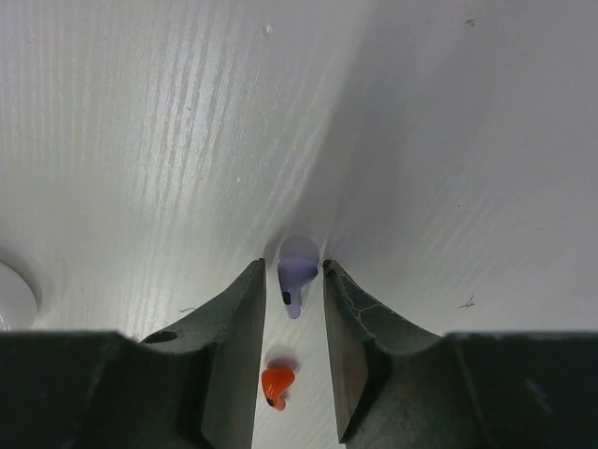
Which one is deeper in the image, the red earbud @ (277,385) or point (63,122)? I'd go with the red earbud @ (277,385).
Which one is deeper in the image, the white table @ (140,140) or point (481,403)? I'd go with the white table @ (140,140).
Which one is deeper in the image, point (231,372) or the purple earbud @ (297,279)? I'd go with the purple earbud @ (297,279).
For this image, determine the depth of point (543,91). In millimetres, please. 115 mm from the camera.
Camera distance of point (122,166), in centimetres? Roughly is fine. Approximately 14 cm.
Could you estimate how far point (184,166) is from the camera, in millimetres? Roughly 138 mm.
